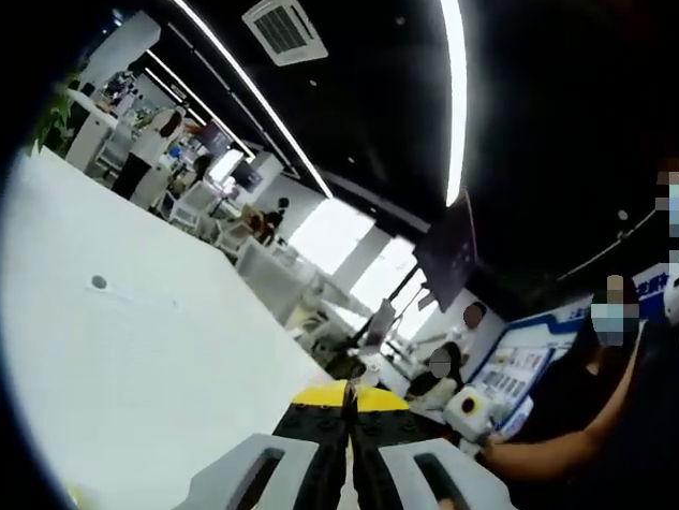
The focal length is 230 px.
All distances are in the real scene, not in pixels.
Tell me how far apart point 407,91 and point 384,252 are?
3.536 metres

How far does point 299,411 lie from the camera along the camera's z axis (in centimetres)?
7.3

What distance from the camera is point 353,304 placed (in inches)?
167.90

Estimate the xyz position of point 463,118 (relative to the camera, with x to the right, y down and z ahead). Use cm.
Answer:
(90.0, -105.4, 128.8)

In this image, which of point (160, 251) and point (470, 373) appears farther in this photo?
point (470, 373)

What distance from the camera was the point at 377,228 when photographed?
5193 mm

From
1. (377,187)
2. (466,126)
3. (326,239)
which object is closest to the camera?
(466,126)

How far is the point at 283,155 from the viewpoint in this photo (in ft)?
17.915

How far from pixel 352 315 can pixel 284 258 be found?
7.627 feet

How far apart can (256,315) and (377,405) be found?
0.779 m

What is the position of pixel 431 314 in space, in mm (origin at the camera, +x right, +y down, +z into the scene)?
(1807, 1137, 4082)

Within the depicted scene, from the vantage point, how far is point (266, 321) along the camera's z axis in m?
0.785

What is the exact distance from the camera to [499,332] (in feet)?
11.413

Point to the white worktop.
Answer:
[146, 351]

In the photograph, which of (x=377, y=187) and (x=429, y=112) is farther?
(x=377, y=187)

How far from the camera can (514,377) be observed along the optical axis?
5.993 ft

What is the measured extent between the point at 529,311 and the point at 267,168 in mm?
6995

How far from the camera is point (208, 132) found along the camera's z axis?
7.764 feet
